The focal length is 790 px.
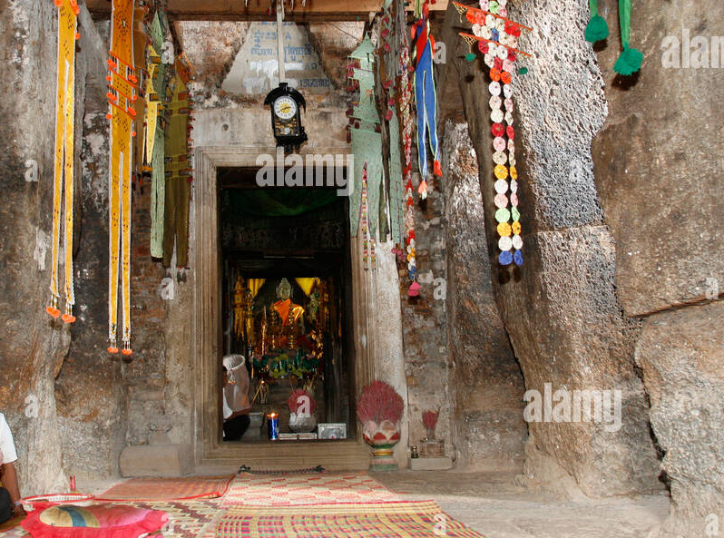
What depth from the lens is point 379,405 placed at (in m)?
7.93

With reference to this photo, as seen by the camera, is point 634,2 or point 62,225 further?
point 62,225

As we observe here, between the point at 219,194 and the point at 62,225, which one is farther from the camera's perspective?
the point at 219,194

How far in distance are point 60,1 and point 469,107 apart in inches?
122

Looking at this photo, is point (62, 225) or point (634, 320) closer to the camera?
point (634, 320)

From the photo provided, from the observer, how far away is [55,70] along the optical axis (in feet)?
16.2

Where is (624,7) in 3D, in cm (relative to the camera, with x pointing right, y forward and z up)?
(100, 302, 100)

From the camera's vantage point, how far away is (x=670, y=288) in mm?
2923

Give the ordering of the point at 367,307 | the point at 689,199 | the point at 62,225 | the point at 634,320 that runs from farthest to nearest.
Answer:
the point at 367,307, the point at 62,225, the point at 634,320, the point at 689,199

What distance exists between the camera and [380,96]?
290 inches

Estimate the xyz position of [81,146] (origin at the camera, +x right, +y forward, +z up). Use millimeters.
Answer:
(-2328, 6314, 1013)

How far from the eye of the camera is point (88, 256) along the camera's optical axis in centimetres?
699

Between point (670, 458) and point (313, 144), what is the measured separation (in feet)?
20.1

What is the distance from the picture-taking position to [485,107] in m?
5.45

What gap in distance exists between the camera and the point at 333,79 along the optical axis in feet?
28.2

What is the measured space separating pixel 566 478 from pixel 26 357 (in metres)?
3.17

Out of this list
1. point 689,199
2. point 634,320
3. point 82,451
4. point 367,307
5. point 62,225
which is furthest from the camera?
point 367,307

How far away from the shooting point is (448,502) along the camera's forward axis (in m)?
4.60

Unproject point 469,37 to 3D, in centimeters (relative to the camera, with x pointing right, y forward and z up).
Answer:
(58, 422, 125)

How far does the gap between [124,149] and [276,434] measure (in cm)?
946

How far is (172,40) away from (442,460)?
16.3 ft

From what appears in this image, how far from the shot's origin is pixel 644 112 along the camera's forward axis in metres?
3.05

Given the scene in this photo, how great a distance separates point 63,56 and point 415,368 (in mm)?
5005
